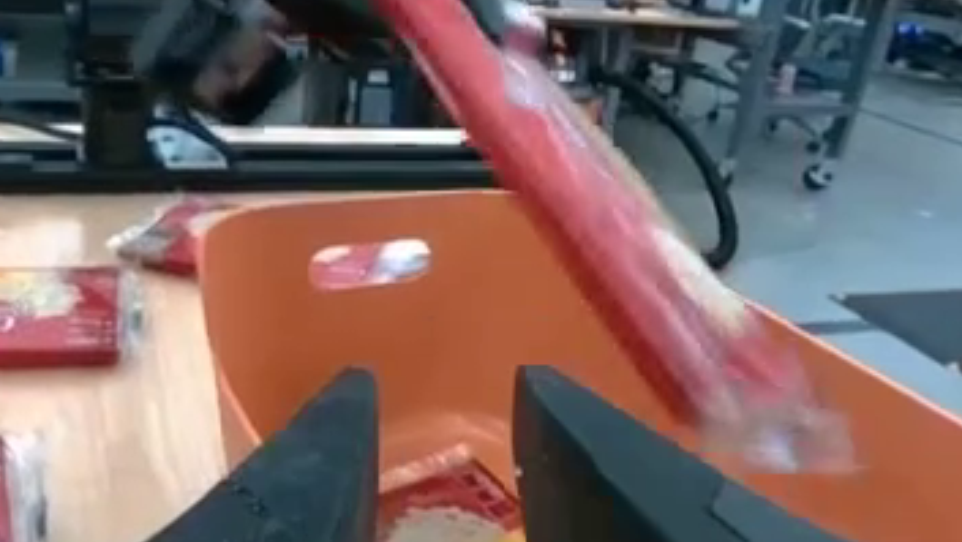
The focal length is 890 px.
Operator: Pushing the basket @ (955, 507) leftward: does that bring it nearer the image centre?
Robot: yes
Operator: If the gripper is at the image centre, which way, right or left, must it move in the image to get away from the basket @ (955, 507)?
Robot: left
